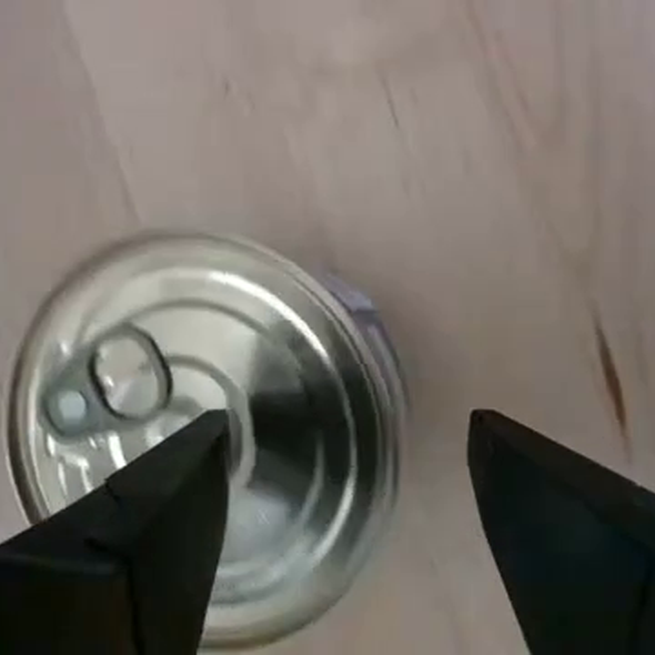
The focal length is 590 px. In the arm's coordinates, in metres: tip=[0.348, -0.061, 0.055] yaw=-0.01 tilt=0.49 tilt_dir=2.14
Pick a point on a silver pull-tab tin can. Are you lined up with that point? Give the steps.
Silver pull-tab tin can: at (288, 392)
Going straight down, the gripper lands at: (350, 434)
Offset right in the picture ≈ -0.012 m
Offset up in the picture ≈ 0.008 m
Picture right, in the arm's axes = (cos(yaw), sin(yaw)) = (cos(-0.01), sin(-0.01)) = (1.000, -0.010)
Picture up, in the arm's axes = (-sin(yaw), cos(yaw)) = (0.010, 1.000)
Move = offset right × picture right + offset up × picture up = -0.012 × (1.000, -0.010) + 0.008 × (0.010, 1.000) = (-0.012, 0.008) m
Target = tip + move = (0.348, -0.061) + (-0.012, 0.008) = (0.336, -0.053) m
Length of the move = √((-0.012)² + 0.008²) = 0.014 m
Lined up (within 0.02 m)? 0.014 < 0.02, so yes
